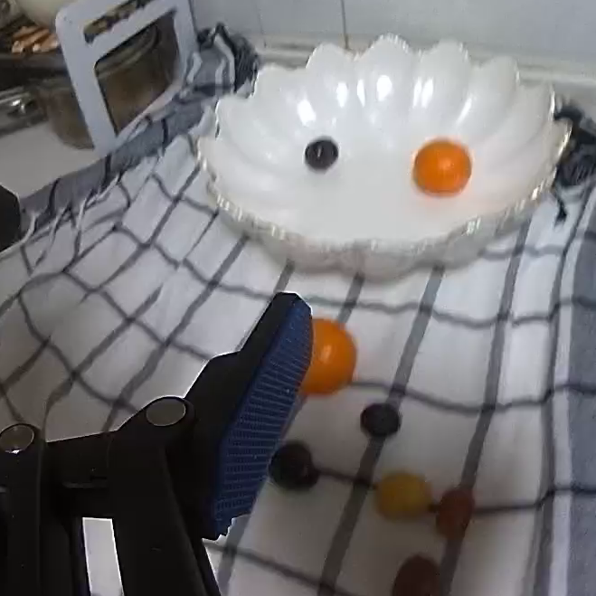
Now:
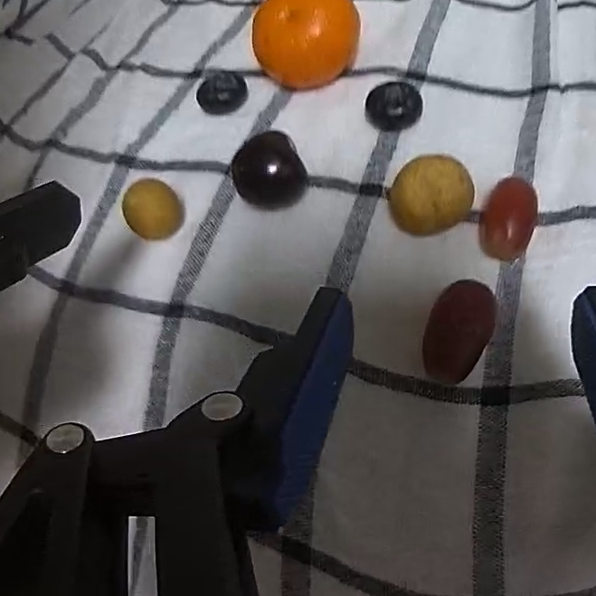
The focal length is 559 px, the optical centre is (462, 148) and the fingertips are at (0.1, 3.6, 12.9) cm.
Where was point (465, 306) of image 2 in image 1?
[419, 574]
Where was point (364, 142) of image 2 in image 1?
[359, 445]
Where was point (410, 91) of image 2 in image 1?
[393, 413]
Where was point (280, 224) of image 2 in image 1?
[301, 502]
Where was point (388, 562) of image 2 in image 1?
out of view
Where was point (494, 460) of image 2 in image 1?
out of view
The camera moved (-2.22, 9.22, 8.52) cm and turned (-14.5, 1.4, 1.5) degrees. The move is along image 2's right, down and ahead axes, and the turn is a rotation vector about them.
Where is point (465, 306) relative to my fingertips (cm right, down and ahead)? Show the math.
Same point in image 1: (419, 574)
Lens distortion: too large to triangulate
Depth ≈ 15.3 cm
Right of the camera ≈ 0.1 cm
Down from the camera ≈ 4.5 cm
Offset = (right, down, depth) − fingertips = (0.1, 4.5, 15.3) − (0.1, 3.6, 12.9) = (0.0, 0.9, 2.4) cm
Between the fingers? no
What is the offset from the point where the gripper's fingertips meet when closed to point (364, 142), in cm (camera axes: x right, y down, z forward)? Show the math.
Same point in image 1: (359, 445)
Lens distortion: too large to triangulate
Depth ≈ 21.2 cm
Right of the camera = (x − centre x) × depth ÷ focal length = (364 − 462) × 21.2 ÷ 559 = -3.7 cm
Down from the camera = (y − centre y) × depth ÷ focal length = (142 − 148) × 21.2 ÷ 559 = -0.2 cm
Offset = (right, down, depth) − fingertips = (-3.7, -0.2, 21.2) − (0.1, 3.6, 12.9) = (-3.8, -3.8, 8.3) cm
Between the fingers? no
